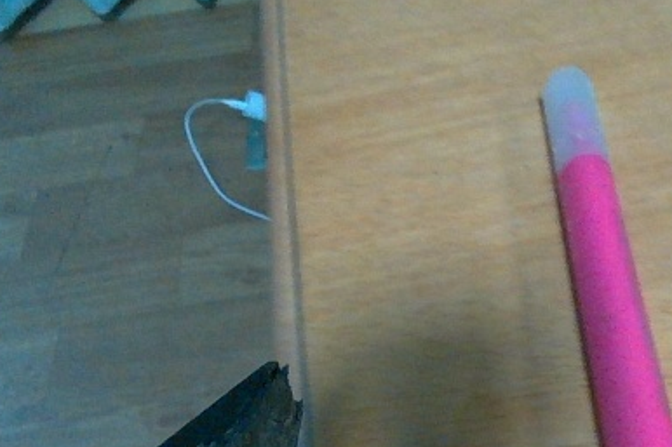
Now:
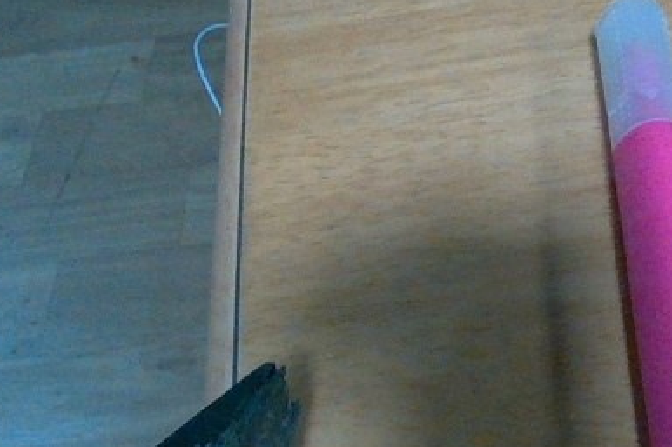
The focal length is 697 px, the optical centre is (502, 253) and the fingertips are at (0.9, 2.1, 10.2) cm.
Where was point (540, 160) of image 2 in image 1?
[507, 187]
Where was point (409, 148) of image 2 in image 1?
[412, 183]
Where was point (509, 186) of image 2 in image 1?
[485, 206]
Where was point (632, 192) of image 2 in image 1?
[572, 202]
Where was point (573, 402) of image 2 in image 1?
[537, 345]
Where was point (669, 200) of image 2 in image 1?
[597, 206]
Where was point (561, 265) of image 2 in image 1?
[525, 256]
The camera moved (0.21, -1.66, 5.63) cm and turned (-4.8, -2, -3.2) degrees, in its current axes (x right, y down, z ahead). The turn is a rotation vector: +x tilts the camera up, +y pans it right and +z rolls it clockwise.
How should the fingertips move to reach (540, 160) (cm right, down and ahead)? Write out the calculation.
Same point in image 1: (507, 187)
Lens distortion: small
With the camera's turn undone = (507, 187) rotated by (4.8, 2, 3.2) degrees = (537, 128)
Parallax in y = 128 − 160 = -32 px
Pixels from centre = 128 − 253 = -125 px
Depth = (focal length × move down − pixels from centre × move ahead) / parallax = (697 × (-1.66) − (-125) × 5.63) / (-32) = (-1157.02 − (-703.75)) / (-32) = -453.27 / (-32) = 14.2 cm
Right of the camera = (x − centre x) × depth / focal length = (540 − 502) × 14.2 / 697 = 0.8 cm
Down from the camera = (y − centre y) × depth / focal length = (160 − 253) × 14.2 / 697 = -1.9 cm
Offset = (right, down, depth) − fingertips = (0.8, -1.9, 14.2) − (0.9, 2.1, 10.2) = (-0.1, -4.0, 4.0) cm
Between the fingers? no
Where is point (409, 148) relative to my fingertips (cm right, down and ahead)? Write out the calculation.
Same point in image 1: (412, 183)
Lens distortion: small
With the camera's turn undone = (412, 183) rotated by (4.8, 2, 3.2) degrees = (441, 119)
Parallax in x = 441 − 409 = 32 px
Pixels from centre = 441 − 502 = -61 px
Depth = (focal length × move right − pixels from centre × move ahead) / parallax = (697 × 0.21 − (-61) × 5.63) / 32 = (146.37 − (-343.43)) / 32 = 489.8 / 32 = 15.3 cm
Right of the camera = (x − centre x) × depth / focal length = (409 − 502) × 15.3 / 697 = -2.0 cm
Down from the camera = (y − centre y) × depth / focal length = (148 − 253) × 15.3 / 697 = -2.3 cm
Offset = (right, down, depth) − fingertips = (-2.0, -2.3, 15.3) − (0.9, 2.1, 10.2) = (-2.9, -4.4, 5.1) cm
Between the fingers? no
